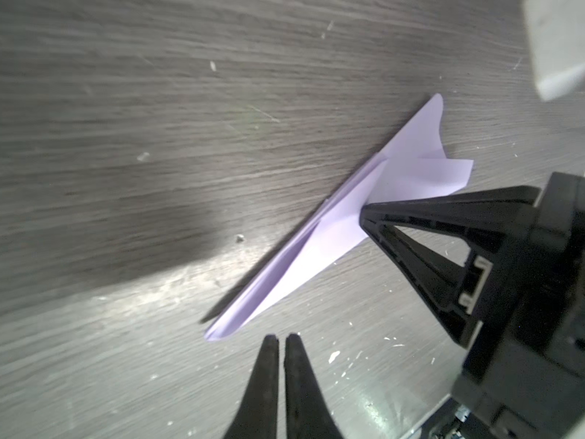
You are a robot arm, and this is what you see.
**Estimate the camera's range to the table @ (72, 132).**
7.7 cm

**Estimate the camera's range to the paper plane @ (319, 251).**
15.3 cm

**Estimate the camera's range to the spot at pixel (53, 284).**
8.7 cm

